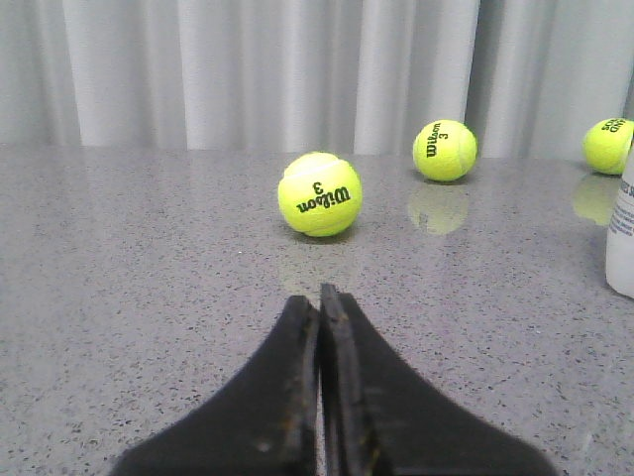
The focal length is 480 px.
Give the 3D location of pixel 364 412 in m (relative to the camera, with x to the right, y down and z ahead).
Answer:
(0.007, 0.029, 0.072)

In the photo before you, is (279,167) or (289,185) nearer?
(289,185)

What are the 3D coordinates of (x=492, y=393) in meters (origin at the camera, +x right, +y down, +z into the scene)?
(0.083, 0.084, 0.231)

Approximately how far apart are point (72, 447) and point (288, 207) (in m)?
0.217

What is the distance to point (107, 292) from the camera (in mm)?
312

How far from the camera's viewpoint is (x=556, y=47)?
640mm

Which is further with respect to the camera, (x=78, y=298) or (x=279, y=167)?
(x=279, y=167)

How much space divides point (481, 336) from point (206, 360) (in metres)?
0.151

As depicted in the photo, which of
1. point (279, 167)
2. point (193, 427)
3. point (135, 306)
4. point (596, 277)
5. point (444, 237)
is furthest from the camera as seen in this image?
point (279, 167)

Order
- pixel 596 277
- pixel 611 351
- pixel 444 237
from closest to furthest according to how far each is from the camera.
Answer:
pixel 611 351
pixel 596 277
pixel 444 237

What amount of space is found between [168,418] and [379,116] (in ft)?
1.698

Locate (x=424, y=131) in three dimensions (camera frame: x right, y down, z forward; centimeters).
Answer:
(11.8, -9.4, 54.0)

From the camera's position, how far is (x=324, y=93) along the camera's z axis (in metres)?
0.654

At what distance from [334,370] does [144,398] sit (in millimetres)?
162

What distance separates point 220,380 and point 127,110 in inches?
20.50

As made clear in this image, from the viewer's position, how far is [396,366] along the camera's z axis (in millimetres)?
84

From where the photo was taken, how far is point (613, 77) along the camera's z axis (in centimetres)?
62.8

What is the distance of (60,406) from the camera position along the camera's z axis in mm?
220

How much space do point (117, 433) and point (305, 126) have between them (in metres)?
0.501

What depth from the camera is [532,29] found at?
61.8cm

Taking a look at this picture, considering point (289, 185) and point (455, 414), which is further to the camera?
point (289, 185)

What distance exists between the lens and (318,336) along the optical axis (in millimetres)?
112

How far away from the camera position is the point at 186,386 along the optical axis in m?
0.233
